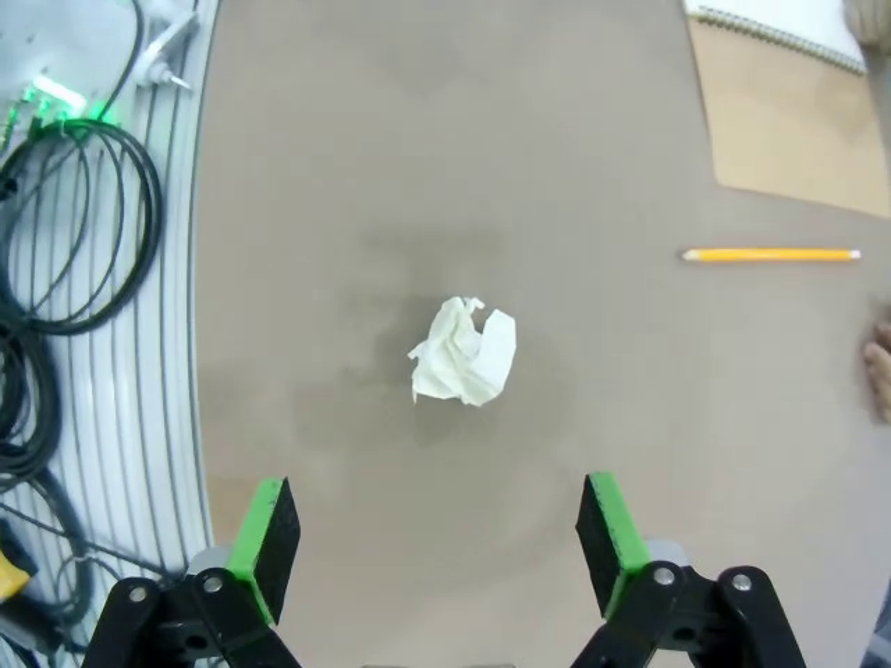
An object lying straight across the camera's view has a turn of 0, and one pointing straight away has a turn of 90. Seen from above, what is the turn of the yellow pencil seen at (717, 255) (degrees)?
Approx. 5°.
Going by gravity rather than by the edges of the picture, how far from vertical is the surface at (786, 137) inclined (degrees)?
Approx. 90°.
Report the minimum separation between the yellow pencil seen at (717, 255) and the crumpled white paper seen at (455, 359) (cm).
Approx. 12.5 centimeters.
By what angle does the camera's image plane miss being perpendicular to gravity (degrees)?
Approx. 3°.
